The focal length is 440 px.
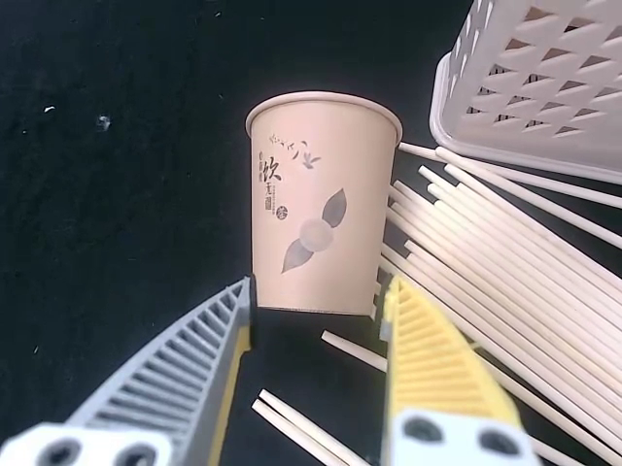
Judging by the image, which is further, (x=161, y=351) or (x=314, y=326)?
(x=314, y=326)

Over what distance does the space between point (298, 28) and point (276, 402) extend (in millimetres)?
225

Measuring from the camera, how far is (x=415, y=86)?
268mm

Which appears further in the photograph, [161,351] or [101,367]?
[101,367]

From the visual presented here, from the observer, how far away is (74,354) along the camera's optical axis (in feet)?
0.702

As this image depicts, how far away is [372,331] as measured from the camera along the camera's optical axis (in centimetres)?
21.8

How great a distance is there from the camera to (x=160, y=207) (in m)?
0.241

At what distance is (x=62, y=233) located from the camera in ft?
0.769

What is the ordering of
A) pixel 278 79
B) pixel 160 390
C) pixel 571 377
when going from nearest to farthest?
pixel 160 390 → pixel 571 377 → pixel 278 79

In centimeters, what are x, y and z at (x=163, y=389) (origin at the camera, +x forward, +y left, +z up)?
(8.9, 2.7, -3.3)

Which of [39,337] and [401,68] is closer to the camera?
[39,337]

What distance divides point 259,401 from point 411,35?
23.5cm

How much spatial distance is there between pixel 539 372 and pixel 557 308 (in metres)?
0.033

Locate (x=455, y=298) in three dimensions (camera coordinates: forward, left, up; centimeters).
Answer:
(22.2, -7.8, -3.6)

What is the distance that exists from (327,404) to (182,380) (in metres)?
0.130

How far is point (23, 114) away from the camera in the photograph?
10.19 inches

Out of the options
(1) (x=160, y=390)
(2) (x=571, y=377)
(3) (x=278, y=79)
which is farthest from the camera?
(3) (x=278, y=79)

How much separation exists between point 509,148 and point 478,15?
0.073 meters

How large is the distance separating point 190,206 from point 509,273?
17.1 centimetres

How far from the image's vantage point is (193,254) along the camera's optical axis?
0.760 ft

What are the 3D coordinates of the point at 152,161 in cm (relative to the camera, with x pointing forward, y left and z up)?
(25.0, 8.3, 3.7)

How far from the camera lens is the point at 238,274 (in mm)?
227

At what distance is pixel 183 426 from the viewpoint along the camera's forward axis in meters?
0.080
